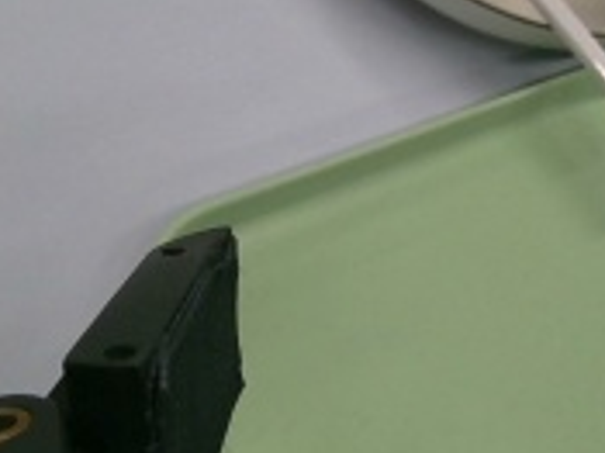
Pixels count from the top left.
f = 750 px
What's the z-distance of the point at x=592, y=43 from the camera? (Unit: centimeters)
about 25.5 centimeters
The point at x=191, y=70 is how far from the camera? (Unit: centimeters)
about 25.4 centimeters
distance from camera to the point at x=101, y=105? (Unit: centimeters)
about 23.8 centimeters
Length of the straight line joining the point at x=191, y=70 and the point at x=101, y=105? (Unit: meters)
about 0.033 meters
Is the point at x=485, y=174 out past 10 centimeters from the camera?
yes
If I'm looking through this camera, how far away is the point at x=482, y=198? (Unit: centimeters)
about 25.0 centimeters
